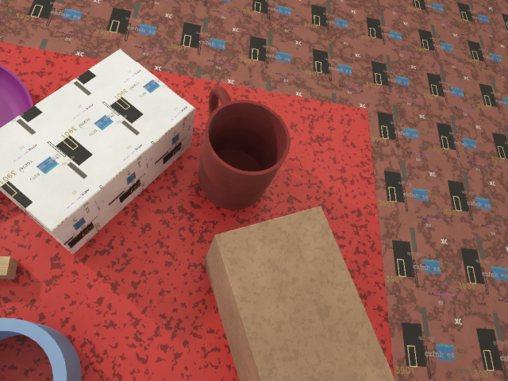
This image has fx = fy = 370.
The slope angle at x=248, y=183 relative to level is 90 degrees.
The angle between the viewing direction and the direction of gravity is 27 degrees.
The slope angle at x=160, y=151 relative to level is 90 degrees.
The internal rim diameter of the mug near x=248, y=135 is 67 mm.
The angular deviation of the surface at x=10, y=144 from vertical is 90 degrees.
